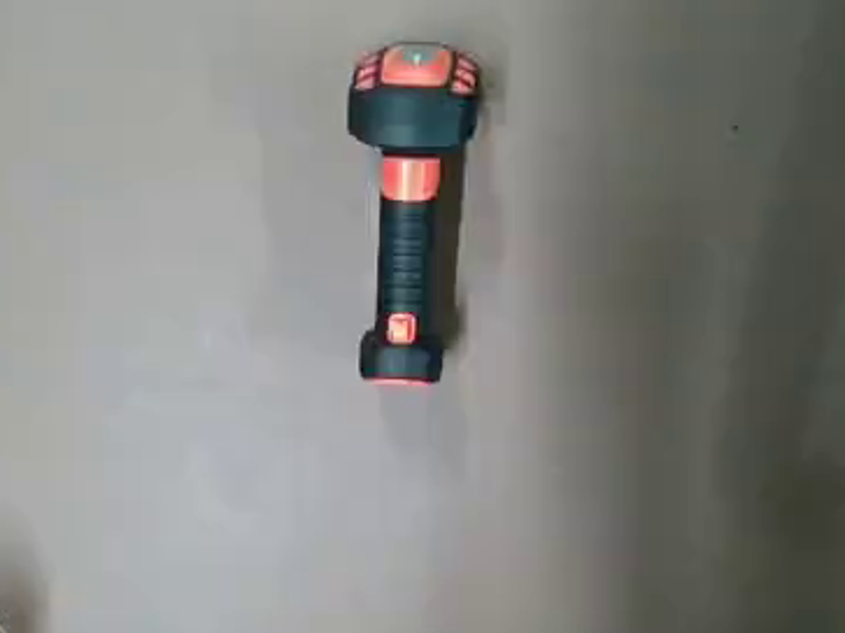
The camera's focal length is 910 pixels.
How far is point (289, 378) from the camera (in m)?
0.578
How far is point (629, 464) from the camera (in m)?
0.580
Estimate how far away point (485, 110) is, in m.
0.538
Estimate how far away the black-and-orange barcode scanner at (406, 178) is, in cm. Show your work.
Real span ≈ 18.3 cm
Endpoints: (388, 383), (419, 42)
Apparent span = √((419 - 388)² + (383 - 42)²) = 342 px
Distance = focal length × real span / apparent span = 910 × 18.3 / 342 = 48.7 cm
